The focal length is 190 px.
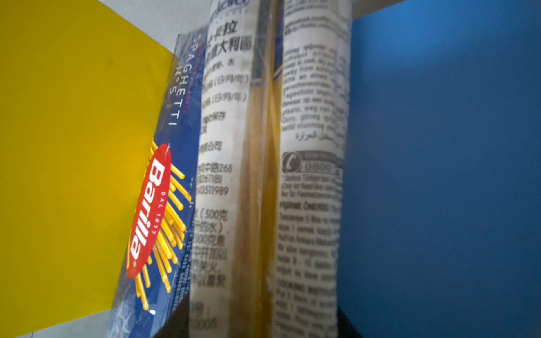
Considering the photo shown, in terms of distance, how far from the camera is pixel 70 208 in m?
0.120

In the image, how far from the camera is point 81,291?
12.6 centimetres

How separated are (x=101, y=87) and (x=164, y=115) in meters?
0.041

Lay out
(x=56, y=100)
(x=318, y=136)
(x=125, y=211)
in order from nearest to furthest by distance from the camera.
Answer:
(x=318, y=136), (x=56, y=100), (x=125, y=211)

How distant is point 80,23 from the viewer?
12.2cm

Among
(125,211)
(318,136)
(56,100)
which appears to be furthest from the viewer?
(125,211)

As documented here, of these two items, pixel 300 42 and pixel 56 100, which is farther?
pixel 56 100

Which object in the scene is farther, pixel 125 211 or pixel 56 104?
pixel 125 211

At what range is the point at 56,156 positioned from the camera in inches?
4.52

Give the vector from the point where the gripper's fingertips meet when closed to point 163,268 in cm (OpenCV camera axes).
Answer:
(-5.6, 0.5, 1.9)

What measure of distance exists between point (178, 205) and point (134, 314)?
0.066 m

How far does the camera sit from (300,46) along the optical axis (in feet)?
0.222

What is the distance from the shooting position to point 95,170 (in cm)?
12.9

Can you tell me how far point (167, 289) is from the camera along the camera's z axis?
10.9 centimetres

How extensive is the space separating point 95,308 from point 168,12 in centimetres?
36.4

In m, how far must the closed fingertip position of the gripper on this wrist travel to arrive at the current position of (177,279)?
0.049

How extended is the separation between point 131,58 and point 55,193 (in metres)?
0.100

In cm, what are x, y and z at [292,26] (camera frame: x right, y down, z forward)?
(1.2, -5.0, 7.0)

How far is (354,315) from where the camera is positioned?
64 mm

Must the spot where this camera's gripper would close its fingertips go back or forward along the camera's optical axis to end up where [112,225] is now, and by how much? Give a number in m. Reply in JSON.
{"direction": "forward", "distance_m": 0.042}

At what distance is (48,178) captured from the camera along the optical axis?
4.44 inches

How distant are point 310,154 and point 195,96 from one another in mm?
103

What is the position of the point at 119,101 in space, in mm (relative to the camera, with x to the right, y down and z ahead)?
(-102, -46, 138)

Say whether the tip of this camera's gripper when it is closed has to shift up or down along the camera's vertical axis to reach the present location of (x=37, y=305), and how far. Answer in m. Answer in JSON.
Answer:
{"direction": "down", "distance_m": 0.026}

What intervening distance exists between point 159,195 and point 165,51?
0.392ft

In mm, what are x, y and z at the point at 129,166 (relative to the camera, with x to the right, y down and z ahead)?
(-98, -2, 143)

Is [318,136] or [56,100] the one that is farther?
[56,100]
